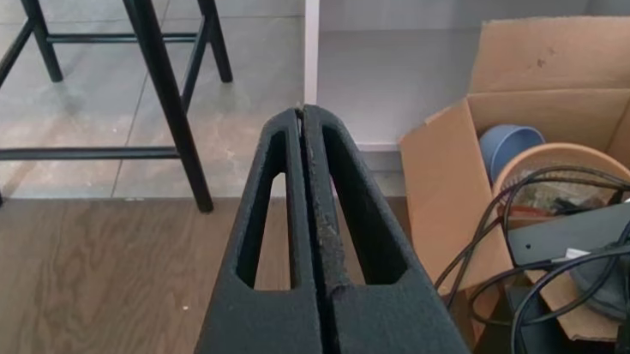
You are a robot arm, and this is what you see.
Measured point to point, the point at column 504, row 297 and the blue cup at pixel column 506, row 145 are 10.7 in apart.
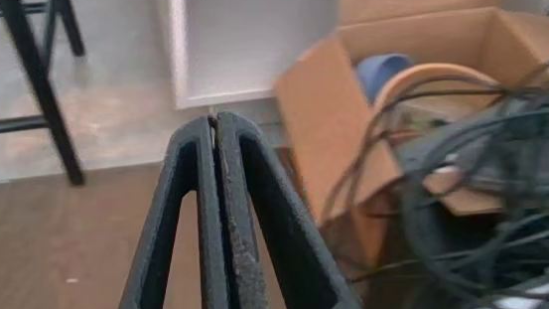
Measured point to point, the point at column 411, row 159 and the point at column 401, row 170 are 0.8 in apart.
